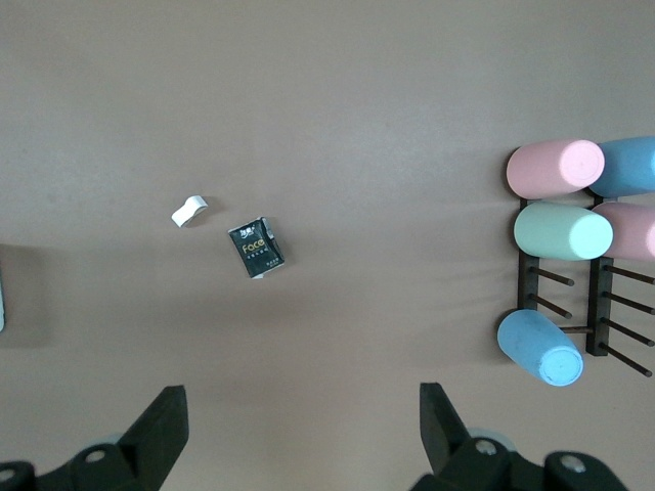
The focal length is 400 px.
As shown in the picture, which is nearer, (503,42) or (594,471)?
(594,471)

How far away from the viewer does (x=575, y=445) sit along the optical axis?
2.005 ft

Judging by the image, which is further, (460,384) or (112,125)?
(460,384)

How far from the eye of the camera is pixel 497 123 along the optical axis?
0.55 meters

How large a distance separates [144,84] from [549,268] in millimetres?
636

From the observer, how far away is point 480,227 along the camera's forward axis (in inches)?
22.44

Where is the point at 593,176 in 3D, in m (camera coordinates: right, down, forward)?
(0.294, -0.079, 0.438)

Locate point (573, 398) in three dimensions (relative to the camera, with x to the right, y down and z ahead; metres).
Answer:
(0.373, 0.232, 0.601)

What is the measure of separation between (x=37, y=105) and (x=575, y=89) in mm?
755

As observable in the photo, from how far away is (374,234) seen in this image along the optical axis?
22.65 inches

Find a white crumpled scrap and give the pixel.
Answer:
[188,210]

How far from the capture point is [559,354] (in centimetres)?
46.1

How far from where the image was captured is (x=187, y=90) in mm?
552

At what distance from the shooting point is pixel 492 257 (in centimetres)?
57.5

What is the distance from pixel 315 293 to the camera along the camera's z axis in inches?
23.18

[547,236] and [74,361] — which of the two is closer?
[547,236]

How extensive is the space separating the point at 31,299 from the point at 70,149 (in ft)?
0.77

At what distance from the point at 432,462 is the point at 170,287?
0.54 meters
